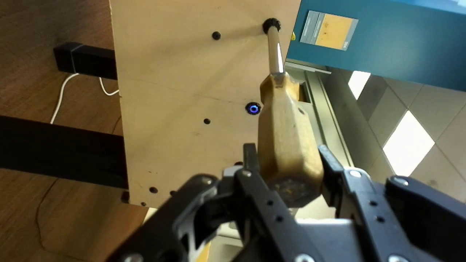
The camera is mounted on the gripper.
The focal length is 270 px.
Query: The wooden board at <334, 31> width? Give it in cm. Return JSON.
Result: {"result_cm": 21.3}
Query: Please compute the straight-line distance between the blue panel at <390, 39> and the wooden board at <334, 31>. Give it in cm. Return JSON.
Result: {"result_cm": 45.4}
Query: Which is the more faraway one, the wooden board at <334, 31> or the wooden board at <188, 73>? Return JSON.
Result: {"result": "wooden board at <334, 31>"}
